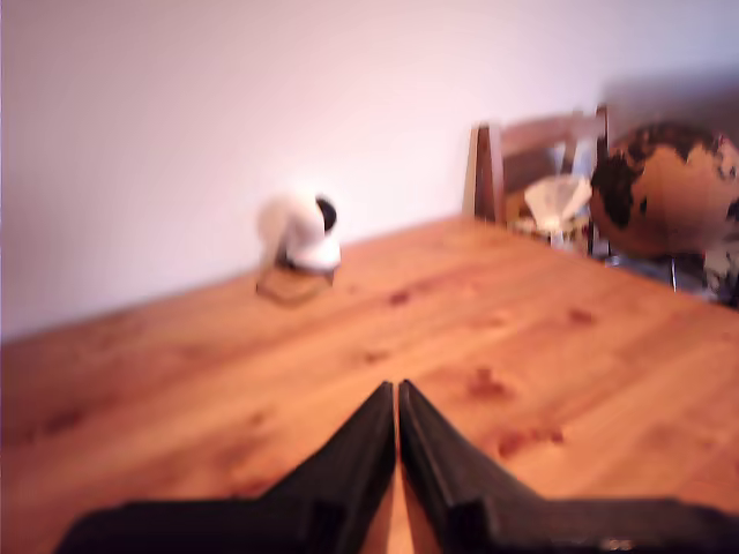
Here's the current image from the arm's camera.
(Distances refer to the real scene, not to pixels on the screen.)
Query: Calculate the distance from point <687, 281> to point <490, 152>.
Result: 43.0cm
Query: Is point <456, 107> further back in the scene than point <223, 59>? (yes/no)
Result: Yes
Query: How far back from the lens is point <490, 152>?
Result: 101.1cm
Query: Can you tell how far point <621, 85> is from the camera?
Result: 119.9cm
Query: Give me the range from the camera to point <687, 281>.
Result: 95.5cm
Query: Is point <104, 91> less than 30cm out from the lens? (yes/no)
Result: No
